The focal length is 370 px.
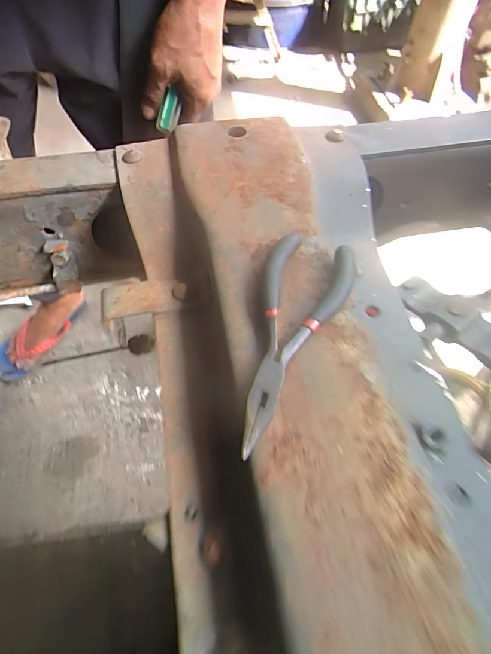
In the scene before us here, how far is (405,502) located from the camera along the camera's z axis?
14.4 centimetres

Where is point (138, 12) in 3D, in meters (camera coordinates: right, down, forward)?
(-0.106, -0.313, 0.368)

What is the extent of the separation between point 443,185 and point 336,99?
1251 millimetres

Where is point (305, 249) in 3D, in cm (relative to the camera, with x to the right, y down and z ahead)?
(3.5, -4.5, 21.6)

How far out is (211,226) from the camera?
0.736 ft

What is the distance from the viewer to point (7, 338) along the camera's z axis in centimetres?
91.0

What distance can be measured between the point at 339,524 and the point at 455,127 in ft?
1.005

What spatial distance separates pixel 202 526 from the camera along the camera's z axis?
16.4 cm

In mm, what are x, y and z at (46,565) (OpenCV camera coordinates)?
(-421, 506, 785)

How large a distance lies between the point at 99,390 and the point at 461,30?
4.919 feet

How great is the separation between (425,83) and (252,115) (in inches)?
27.21

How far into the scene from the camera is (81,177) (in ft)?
0.895

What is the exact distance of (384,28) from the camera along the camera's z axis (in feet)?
4.865

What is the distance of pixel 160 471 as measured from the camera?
0.525 metres

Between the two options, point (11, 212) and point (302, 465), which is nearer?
point (302, 465)

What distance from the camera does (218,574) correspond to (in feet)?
0.507

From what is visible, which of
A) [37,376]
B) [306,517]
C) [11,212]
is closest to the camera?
[306,517]

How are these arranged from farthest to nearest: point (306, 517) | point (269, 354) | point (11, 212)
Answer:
point (11, 212) > point (269, 354) > point (306, 517)

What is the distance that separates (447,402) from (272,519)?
0.378 ft

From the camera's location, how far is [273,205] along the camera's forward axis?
23.8 centimetres

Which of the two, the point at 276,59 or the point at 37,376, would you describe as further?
the point at 276,59

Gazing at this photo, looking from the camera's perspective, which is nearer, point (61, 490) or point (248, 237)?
point (248, 237)

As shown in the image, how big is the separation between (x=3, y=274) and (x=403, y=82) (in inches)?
54.01
